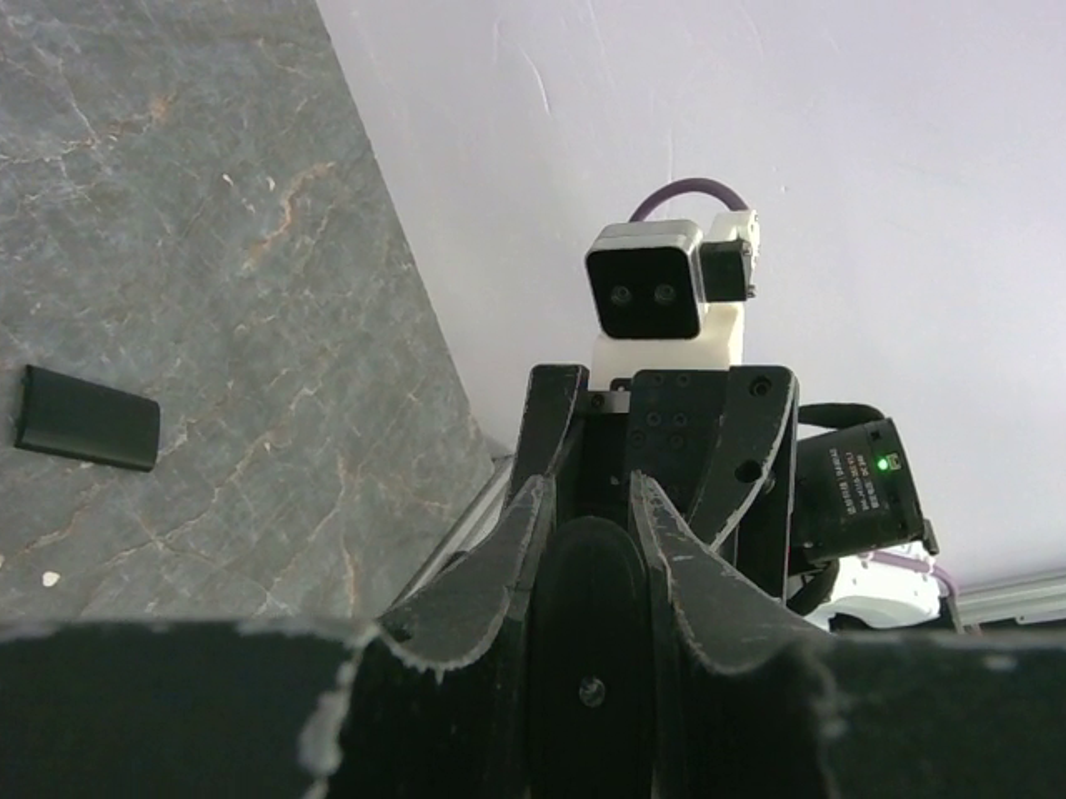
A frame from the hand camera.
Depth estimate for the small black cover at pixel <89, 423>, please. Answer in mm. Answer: About 339 millimetres
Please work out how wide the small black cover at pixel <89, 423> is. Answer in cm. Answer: About 3.7 centimetres
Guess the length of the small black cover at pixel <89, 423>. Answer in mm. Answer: About 63 millimetres
